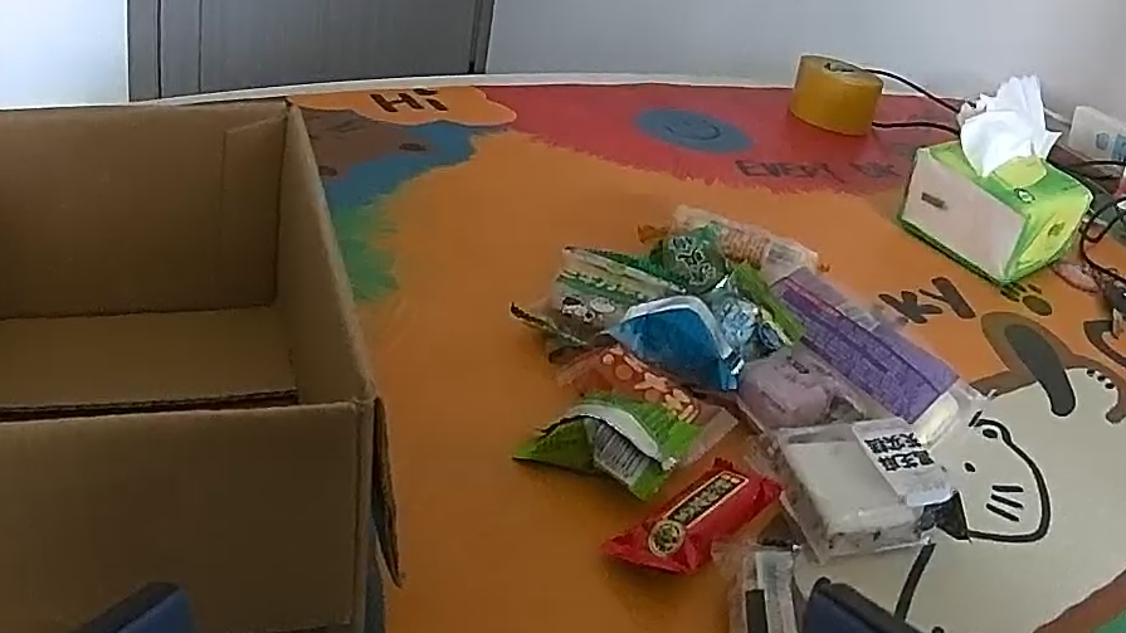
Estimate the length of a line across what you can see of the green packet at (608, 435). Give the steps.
Physical size ≈ 2.9 cm
Opposite edges: (596, 473), (621, 398)
Size in the image = √((621 − 596)² + (473 − 398)²) = 79 px
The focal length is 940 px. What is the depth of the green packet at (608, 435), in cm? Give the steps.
Depth = focal length × physical size ÷ size in the image = 940 × 2.9 ÷ 79 = 34.5 cm
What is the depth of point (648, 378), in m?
0.37
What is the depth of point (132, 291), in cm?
37.9
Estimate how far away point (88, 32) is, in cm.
176.8
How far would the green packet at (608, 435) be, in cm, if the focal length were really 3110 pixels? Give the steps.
Depth = focal length × physical size ÷ size in the image = 3110 × 2.9 ÷ 79 = 114.2 cm
